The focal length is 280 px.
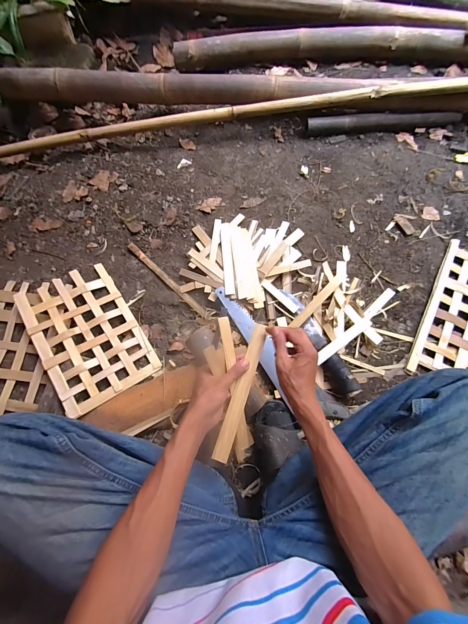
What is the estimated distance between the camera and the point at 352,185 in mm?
837

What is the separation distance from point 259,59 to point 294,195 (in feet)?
1.774

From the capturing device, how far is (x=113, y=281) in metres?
0.766

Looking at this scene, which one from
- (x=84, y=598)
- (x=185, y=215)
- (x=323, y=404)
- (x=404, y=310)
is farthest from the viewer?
(x=185, y=215)

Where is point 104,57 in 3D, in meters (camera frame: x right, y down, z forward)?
(-0.479, -0.939, 1.022)

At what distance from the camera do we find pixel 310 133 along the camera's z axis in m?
0.879

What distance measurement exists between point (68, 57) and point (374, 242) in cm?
116.2

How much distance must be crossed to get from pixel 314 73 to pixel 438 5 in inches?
16.69

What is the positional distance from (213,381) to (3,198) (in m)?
0.912

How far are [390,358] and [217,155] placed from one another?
78.1 cm

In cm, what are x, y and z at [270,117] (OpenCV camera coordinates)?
(12.2, -65.0, 92.3)

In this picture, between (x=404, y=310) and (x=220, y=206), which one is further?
(x=220, y=206)

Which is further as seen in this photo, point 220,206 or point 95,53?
point 95,53

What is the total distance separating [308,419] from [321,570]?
0.541ft

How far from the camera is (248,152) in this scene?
87.8cm

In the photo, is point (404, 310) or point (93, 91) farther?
point (93, 91)

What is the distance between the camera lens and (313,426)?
40.6cm

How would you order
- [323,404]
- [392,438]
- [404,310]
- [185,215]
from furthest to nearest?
[185,215] → [404,310] → [323,404] → [392,438]

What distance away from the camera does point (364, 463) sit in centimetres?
40.1

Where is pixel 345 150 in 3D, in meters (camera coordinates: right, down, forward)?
(0.351, -0.511, 0.873)

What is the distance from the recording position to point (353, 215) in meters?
0.811

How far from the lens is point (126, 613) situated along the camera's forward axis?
286mm

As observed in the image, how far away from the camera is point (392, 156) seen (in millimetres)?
860
